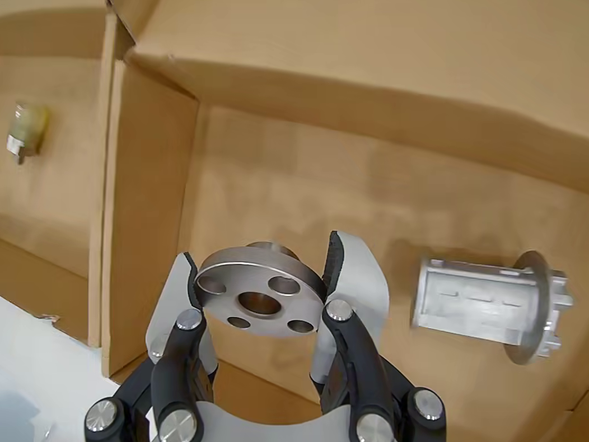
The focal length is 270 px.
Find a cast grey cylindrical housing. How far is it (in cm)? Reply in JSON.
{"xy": [489, 307], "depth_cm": 13.3}
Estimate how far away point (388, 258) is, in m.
0.184
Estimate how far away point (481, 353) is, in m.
0.177
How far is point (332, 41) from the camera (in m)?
0.120
